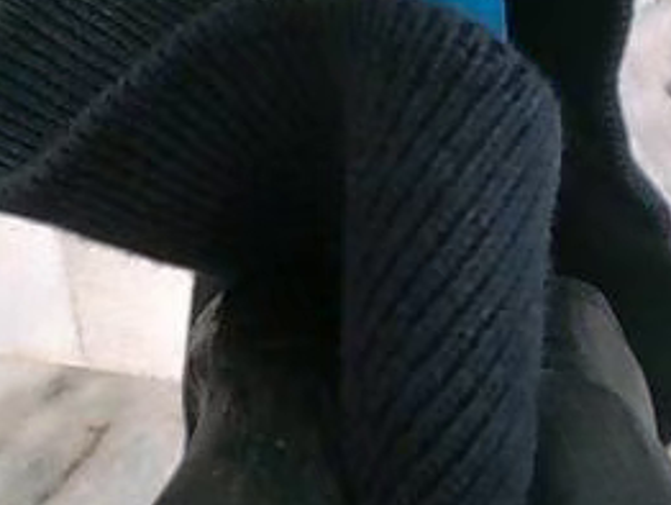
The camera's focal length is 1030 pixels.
What's the distance to the point at (144, 383) from the camera position? I need it in centimetres.
approx. 87.1 centimeters
What's the distance to the point at (85, 324) from the camera position? I need it in centimetres.
approx. 89.4 centimeters
What's the distance to the point at (518, 285) from the camera position? I need it in centimetres.
approx. 5.9 centimeters
What's the distance to the point at (249, 139) from the camera position? I need it in centimetres.
approx. 7.0 centimeters
What's the distance to the point at (467, 121) from the camera position? I need it in centimetres.
approx. 5.8 centimeters
What's the distance to the point at (234, 134) from the camera position? I need it in centimetres.
approx. 6.9 centimeters
